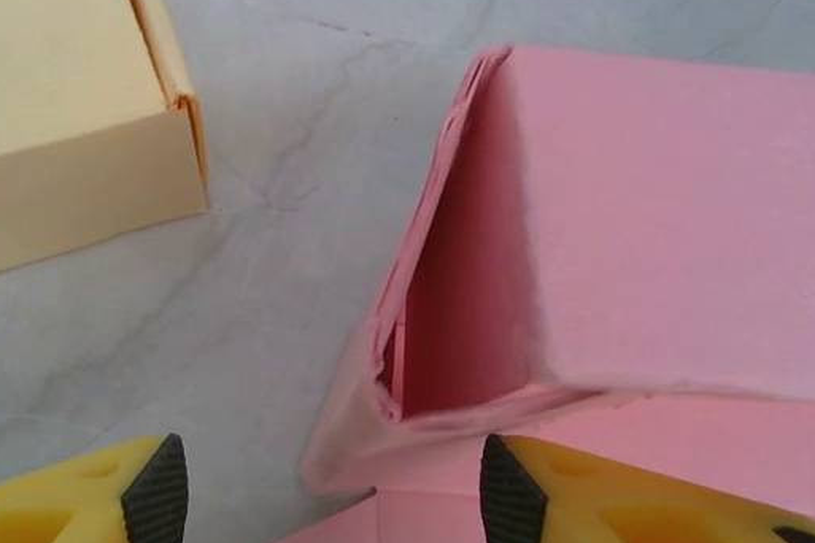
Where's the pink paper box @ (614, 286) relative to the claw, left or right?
Right
